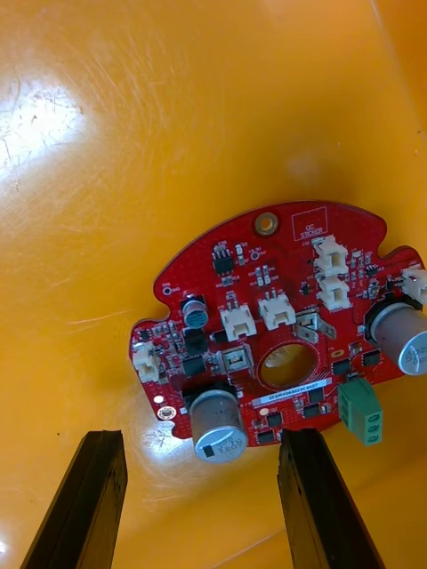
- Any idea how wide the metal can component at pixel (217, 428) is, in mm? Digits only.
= 15
